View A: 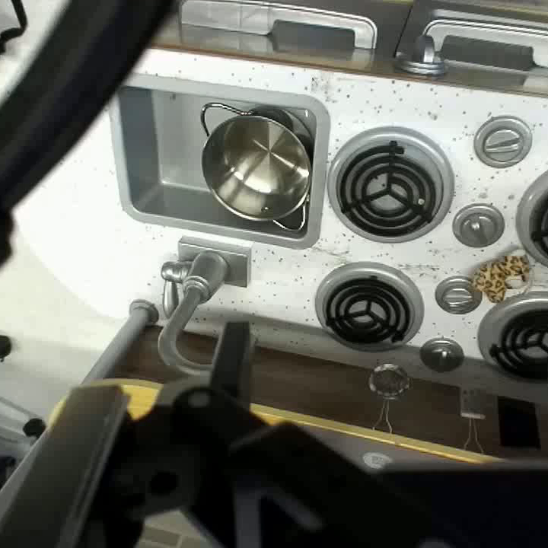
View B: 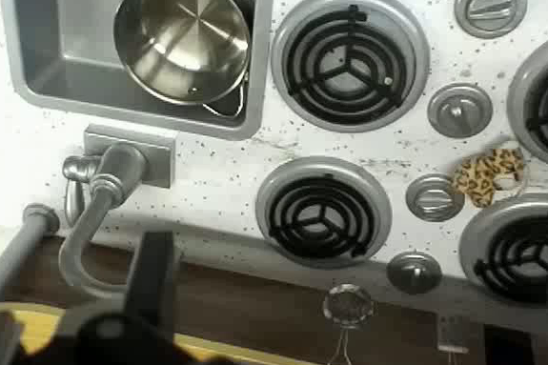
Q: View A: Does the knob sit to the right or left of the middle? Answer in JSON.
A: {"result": "right"}
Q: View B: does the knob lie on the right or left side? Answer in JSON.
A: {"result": "right"}
